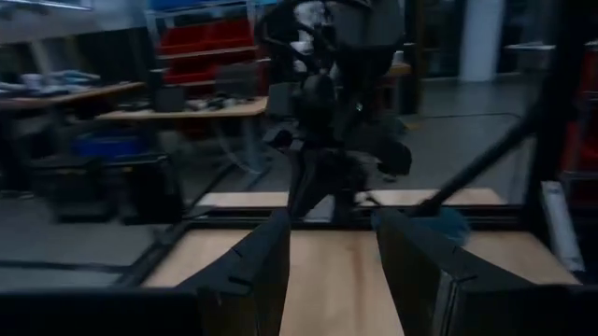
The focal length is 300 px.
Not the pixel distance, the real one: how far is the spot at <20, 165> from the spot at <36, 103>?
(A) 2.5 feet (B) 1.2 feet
A
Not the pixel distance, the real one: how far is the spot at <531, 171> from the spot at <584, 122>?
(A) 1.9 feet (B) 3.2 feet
B
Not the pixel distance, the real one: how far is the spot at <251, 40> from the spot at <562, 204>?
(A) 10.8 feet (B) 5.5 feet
A
